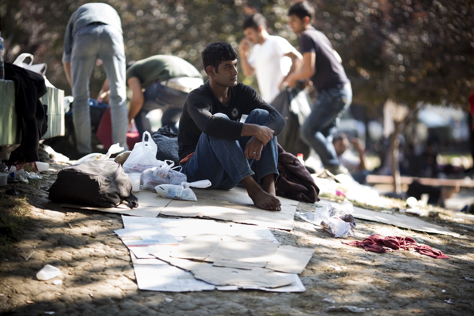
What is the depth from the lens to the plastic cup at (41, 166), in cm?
502.3
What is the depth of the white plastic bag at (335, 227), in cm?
402.0
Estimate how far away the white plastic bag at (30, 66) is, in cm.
503.9
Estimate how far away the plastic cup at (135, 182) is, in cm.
447.7
